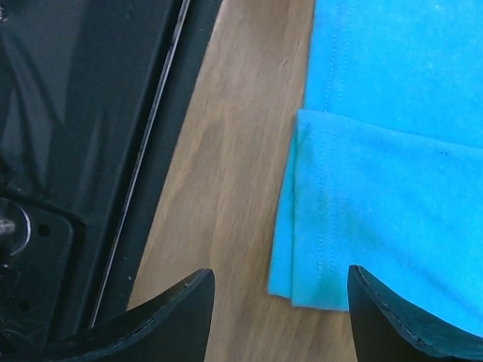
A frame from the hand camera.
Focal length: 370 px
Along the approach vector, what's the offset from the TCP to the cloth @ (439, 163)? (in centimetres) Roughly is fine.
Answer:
6 centimetres.
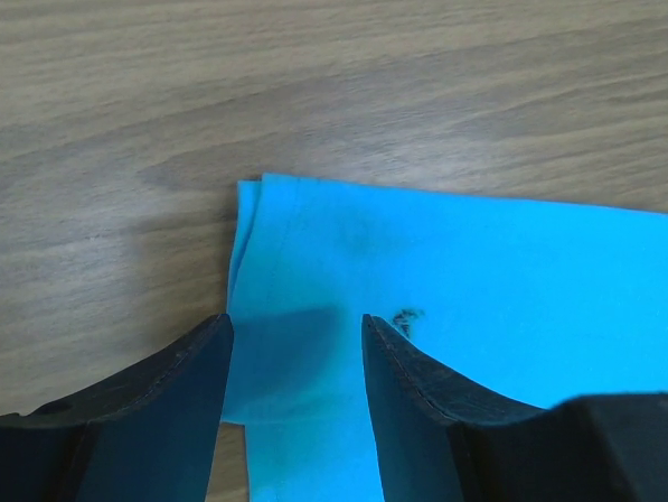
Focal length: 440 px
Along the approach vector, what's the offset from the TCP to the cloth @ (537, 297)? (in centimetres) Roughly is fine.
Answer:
3 centimetres.
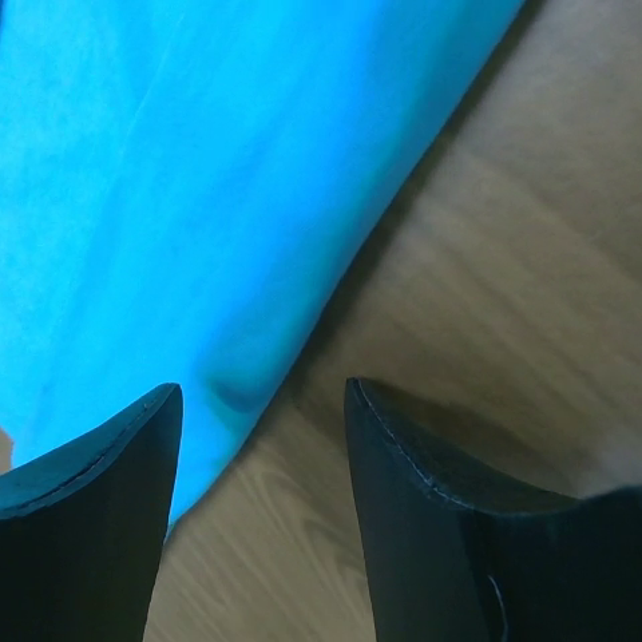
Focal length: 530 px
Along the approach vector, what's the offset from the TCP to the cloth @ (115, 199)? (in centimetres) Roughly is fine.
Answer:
6 centimetres.
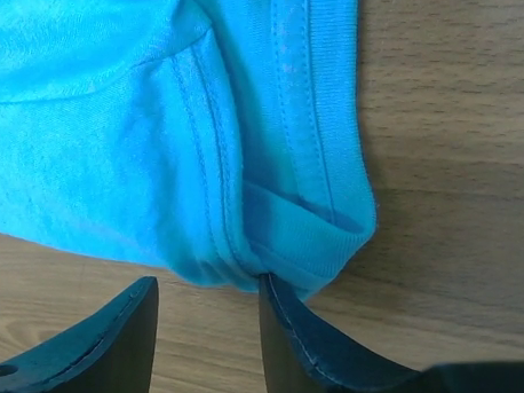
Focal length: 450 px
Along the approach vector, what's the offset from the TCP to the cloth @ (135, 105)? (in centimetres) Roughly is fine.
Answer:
4 centimetres.
